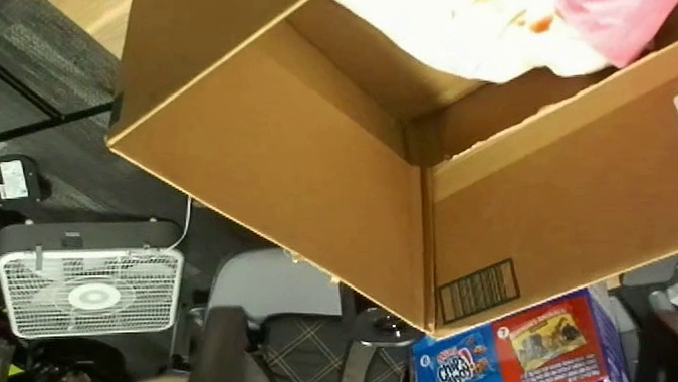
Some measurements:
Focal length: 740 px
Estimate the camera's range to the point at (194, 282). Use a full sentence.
Along the camera's viewing axis, the point at (194, 282) is 241 cm out.
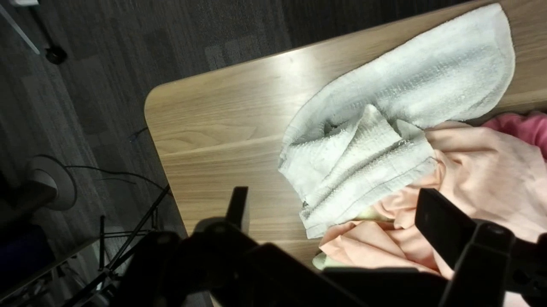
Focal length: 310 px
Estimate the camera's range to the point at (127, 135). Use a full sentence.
Along the camera's viewing axis, the point at (127, 135) is 145 cm out.
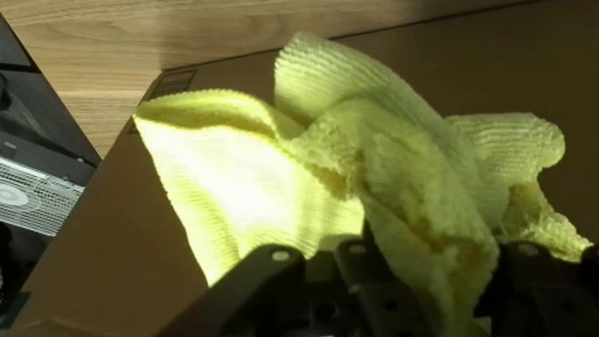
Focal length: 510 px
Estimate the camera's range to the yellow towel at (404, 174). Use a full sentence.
Along the camera's viewing axis, the yellow towel at (404, 174) is 14 cm out.
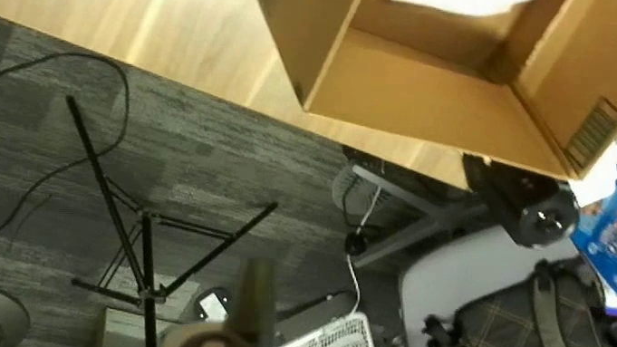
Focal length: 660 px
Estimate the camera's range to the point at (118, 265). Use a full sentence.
Along the camera's viewing axis, the point at (118, 265) is 200 cm out.
